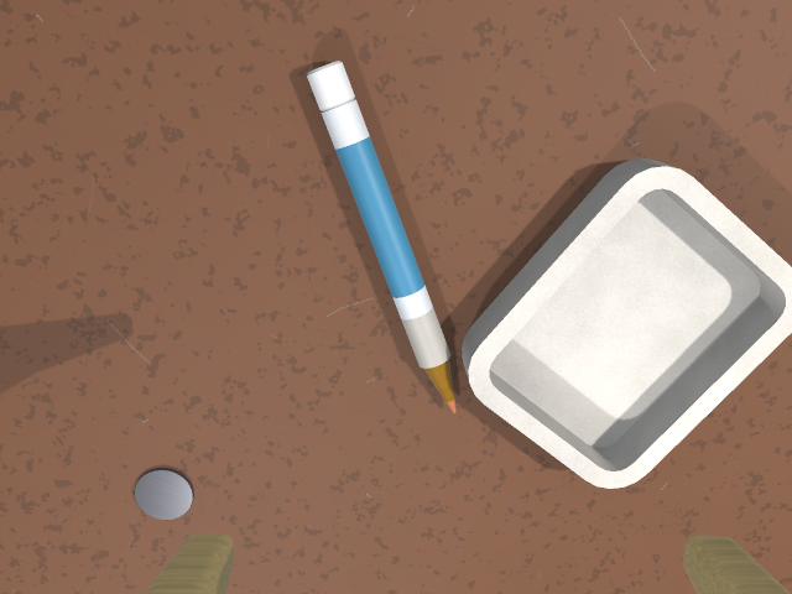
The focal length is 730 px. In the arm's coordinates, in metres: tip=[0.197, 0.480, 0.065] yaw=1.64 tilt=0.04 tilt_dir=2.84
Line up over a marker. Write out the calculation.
Marker: pixel (383, 223)
Where the gripper would land: (410, 268)
Error right in the image ≈ -0.011 m
Error up in the image ≈ 0.017 m
Image right, in the arm's axes = (cos(yaw), sin(yaw)) = (cos(1.64), sin(1.64)) = (-0.069, 0.998)
Image up, in the arm's axes = (-sin(yaw), cos(yaw)) = (-0.998, -0.069)
Move = error right × image right + error up × image up = -0.011 × (-0.069, 0.998) + 0.017 × (-0.998, -0.069) = (-0.016, -0.012) m
New position = tip + move = (0.197, 0.480) + (-0.016, -0.012) = (0.181, 0.468) m
Length of the move = √((-0.016)² + (-0.012)²) = 0.02000 m
Lined up before the move (within 0.02 m)? 0.02000 ≥ 0.02, so no
